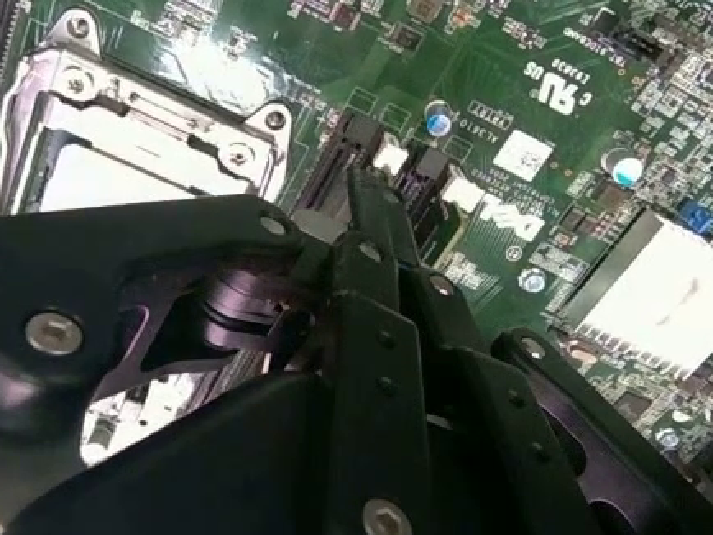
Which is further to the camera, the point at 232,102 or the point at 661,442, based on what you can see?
the point at 661,442

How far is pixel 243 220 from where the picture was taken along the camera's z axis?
0.374 feet

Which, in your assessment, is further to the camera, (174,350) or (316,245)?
(316,245)

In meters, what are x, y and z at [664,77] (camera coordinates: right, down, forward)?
(0.080, -0.050, 0.172)

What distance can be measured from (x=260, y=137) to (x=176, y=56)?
0.030 m

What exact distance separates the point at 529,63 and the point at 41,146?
0.440ft

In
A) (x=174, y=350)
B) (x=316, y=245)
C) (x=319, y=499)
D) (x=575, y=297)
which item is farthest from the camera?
(x=575, y=297)

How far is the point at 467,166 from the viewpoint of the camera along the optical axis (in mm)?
186

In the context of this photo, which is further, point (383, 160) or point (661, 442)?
point (661, 442)

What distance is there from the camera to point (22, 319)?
70 mm

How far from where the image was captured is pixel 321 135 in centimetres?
17.9

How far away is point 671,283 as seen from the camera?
196mm

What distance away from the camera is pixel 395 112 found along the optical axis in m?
0.176

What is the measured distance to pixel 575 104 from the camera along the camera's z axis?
0.177m

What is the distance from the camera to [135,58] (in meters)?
0.166

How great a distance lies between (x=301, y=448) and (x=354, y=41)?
4.68 inches

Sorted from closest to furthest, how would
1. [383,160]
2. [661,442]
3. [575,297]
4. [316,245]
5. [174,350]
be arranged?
1. [174,350]
2. [316,245]
3. [383,160]
4. [575,297]
5. [661,442]

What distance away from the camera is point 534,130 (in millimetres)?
181

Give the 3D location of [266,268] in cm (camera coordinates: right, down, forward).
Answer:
(-1.6, 0.0, 11.5)

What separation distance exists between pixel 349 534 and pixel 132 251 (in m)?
0.050

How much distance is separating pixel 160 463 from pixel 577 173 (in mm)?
154

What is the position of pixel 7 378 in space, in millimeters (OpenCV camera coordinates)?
(-36, 11, 65)

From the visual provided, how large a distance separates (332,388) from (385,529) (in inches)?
0.85
